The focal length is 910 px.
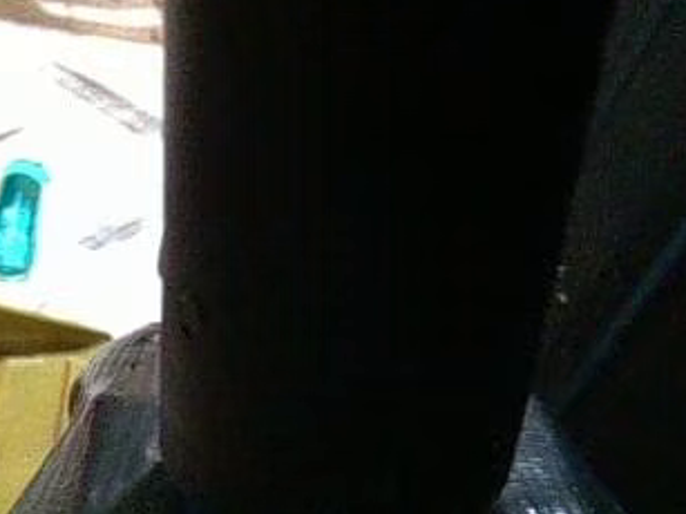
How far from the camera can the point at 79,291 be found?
118.9 centimetres

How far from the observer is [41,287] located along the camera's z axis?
1.17 m

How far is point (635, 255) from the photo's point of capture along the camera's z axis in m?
0.55

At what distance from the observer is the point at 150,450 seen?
65mm
